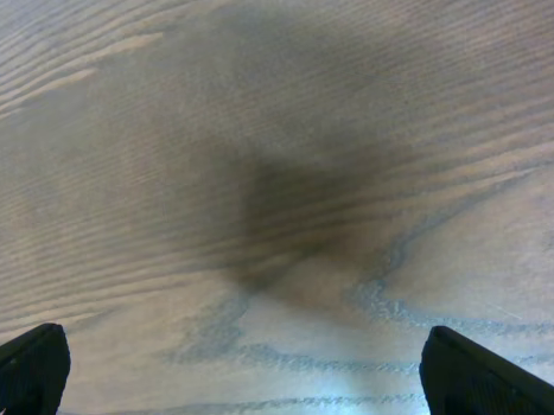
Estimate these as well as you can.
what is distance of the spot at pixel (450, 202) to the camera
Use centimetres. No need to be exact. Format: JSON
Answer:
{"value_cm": 21}
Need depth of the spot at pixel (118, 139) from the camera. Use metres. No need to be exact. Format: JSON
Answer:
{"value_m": 0.27}
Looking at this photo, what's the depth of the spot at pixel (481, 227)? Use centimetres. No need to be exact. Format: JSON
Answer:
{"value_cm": 21}
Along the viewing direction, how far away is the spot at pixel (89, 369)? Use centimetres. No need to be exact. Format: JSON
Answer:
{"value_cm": 24}
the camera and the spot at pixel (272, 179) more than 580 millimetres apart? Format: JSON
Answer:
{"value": false}
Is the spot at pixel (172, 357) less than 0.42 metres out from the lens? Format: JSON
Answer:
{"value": true}
